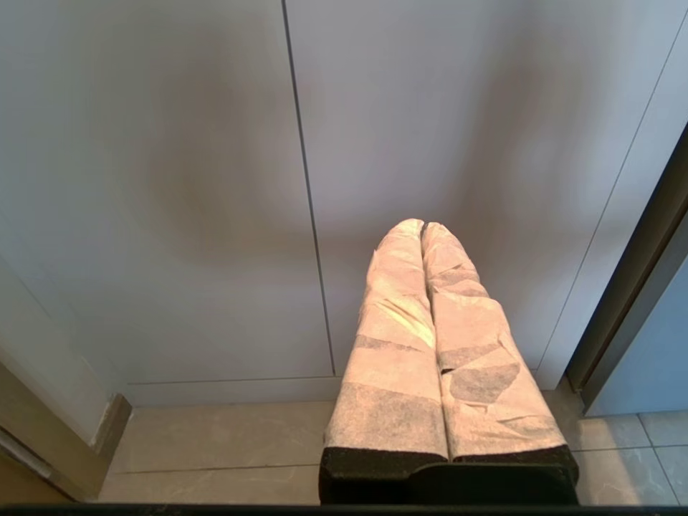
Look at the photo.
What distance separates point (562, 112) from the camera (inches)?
23.7 in
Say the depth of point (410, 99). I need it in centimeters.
59.3 cm
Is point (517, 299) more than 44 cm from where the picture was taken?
yes
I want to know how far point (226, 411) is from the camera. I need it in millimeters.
1116 mm
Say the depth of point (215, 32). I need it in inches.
21.2 in
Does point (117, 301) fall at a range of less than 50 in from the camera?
yes
